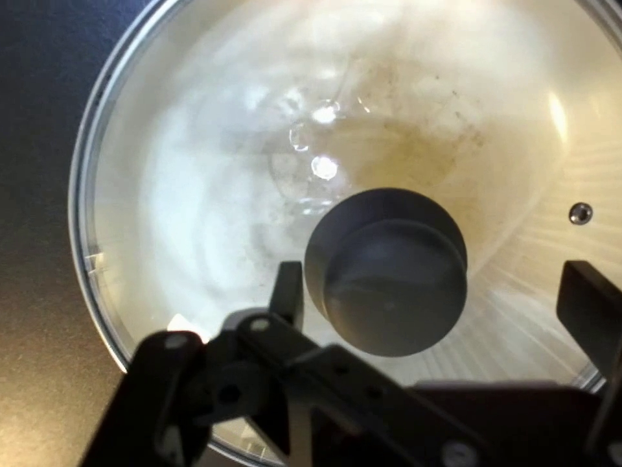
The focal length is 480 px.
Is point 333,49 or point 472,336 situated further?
point 472,336

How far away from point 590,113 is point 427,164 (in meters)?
0.084

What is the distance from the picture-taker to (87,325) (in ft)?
1.012

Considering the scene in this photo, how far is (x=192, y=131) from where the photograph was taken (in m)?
0.266

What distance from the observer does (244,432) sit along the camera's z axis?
0.812 ft

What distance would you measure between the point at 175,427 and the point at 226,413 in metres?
0.030

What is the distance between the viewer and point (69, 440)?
1.096 ft

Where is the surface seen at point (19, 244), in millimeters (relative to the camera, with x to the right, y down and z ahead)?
(-172, 6, 295)

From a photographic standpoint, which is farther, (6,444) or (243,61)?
(6,444)

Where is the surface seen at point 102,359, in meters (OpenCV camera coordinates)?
(-0.134, 0.081, 0.315)

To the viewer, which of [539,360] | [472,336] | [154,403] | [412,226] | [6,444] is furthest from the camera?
[6,444]

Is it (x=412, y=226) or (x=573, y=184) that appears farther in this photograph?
(x=573, y=184)

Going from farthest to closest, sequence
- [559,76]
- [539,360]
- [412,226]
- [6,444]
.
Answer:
1. [6,444]
2. [539,360]
3. [559,76]
4. [412,226]

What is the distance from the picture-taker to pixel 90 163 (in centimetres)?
21.4

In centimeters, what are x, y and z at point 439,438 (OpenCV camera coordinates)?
(2.0, 3.1, 7.1)

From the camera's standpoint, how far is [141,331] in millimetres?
252

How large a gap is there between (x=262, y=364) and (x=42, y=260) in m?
0.243

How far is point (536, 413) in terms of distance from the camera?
0.087 metres

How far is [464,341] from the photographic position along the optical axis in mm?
286

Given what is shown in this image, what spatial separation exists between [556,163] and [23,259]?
1.029 feet

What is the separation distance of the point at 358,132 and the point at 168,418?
0.667 ft

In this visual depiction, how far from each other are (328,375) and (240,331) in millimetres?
32

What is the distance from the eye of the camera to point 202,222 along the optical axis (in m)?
0.281
